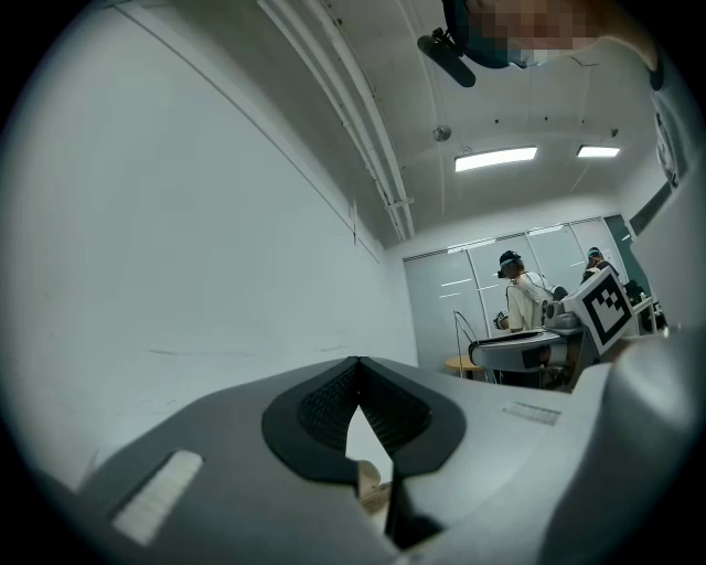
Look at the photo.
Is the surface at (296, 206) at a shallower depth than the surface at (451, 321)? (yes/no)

yes

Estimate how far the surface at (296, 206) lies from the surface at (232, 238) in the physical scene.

0.47 metres

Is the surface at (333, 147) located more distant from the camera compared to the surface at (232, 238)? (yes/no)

yes

